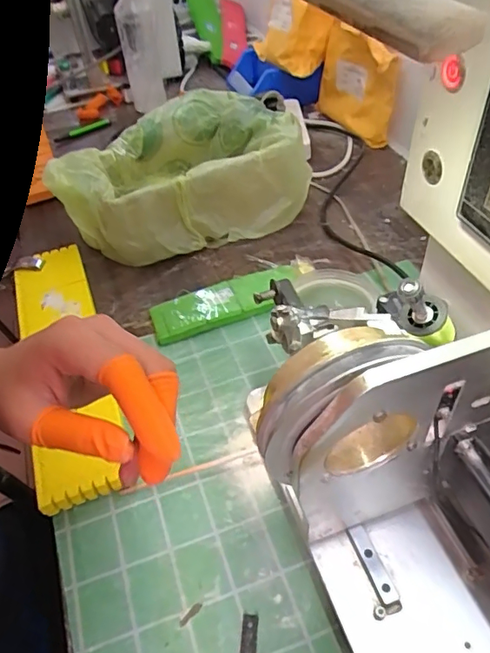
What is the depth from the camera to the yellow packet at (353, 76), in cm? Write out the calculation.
Edges: (335, 20), (382, 147)
Real size across the line of sight ≈ 23.1 cm
Size in pixels = √((382 − 335)² + (147 − 20)²) = 135 px
Focal length ≈ 510 px
Distance from the camera = focal length × real size ÷ size in pixels = 510 × 23.1 ÷ 135 = 87.3 cm
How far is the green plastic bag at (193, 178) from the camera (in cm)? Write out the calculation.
Edges: (53, 195), (301, 129)
Real size across the line of sight ≈ 35.5 cm
Size in pixels = √((301 − 53)² + (195 − 129)²) = 257 px
Distance from the camera = focal length × real size ÷ size in pixels = 510 × 35.5 ÷ 257 = 70.4 cm
